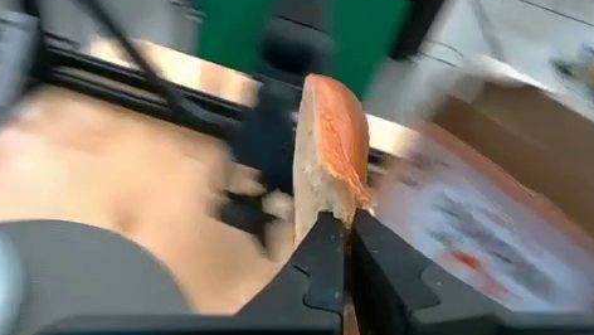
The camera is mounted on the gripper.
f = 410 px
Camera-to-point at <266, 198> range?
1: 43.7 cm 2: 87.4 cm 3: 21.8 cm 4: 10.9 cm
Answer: 1
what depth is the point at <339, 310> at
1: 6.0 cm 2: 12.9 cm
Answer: 1
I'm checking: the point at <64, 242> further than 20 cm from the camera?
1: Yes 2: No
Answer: 1
